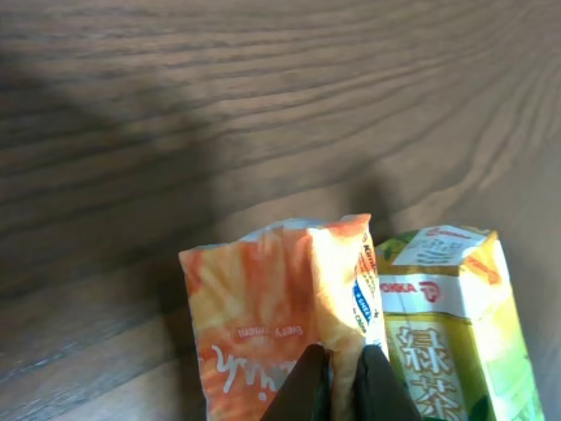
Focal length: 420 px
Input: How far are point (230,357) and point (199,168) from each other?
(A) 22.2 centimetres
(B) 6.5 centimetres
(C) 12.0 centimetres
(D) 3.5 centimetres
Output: B
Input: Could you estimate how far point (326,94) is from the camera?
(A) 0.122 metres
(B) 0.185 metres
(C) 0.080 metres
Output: B
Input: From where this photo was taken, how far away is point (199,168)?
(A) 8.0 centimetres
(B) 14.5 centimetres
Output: B
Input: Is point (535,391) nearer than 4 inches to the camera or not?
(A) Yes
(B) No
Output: B
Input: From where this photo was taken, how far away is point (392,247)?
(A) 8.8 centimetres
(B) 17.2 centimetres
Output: B
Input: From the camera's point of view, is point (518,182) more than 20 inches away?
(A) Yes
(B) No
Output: B
